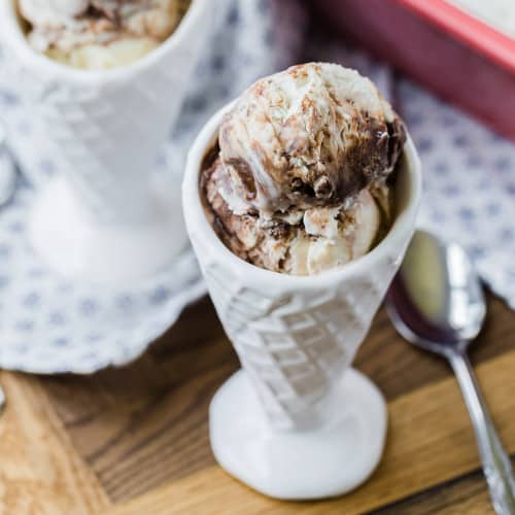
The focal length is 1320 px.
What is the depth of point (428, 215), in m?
0.57
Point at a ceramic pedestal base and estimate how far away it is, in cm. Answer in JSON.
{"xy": [300, 449], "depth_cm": 51.0}
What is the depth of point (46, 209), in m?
0.59
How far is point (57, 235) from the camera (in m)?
0.58
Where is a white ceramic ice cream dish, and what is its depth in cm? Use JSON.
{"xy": [297, 354], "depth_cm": 44.4}
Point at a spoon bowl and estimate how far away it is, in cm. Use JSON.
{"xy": [437, 296], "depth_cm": 53.7}
